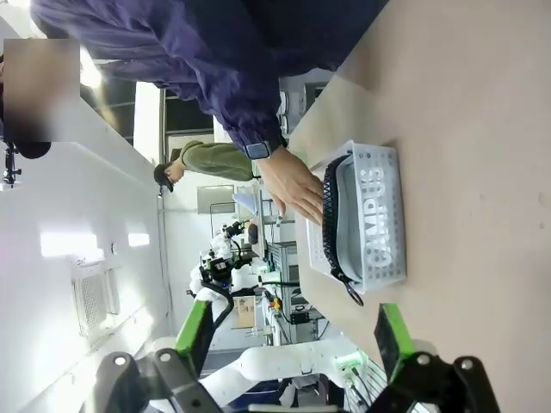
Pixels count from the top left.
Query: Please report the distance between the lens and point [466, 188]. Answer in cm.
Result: 29
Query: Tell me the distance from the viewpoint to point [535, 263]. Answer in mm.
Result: 198
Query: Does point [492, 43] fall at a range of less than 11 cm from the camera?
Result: No
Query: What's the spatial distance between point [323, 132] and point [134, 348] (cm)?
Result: 400
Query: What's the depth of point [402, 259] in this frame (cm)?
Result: 42
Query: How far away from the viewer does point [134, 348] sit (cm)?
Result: 358
